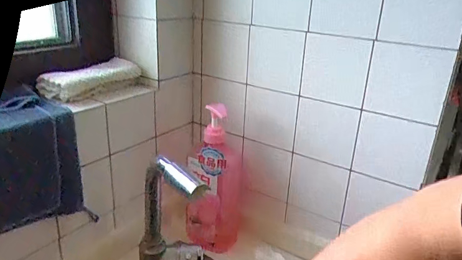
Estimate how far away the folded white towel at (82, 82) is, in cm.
59.7
